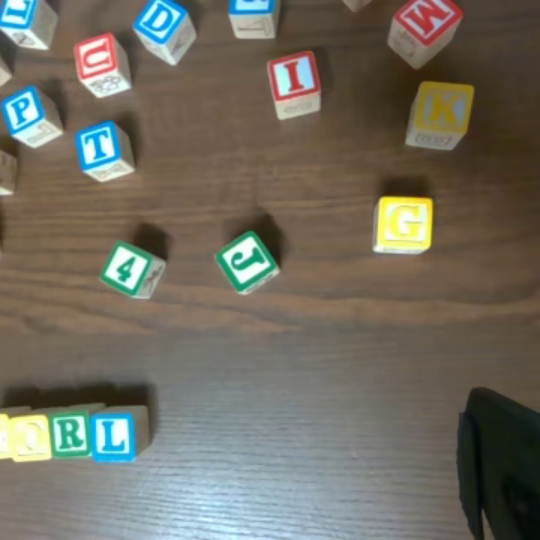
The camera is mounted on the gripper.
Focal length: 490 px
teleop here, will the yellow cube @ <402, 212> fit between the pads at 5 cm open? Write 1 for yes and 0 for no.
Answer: 1
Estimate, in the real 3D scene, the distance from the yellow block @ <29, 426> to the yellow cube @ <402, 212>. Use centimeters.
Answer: About 28.1 cm.
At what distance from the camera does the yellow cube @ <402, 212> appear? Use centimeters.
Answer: About 28.9 cm.
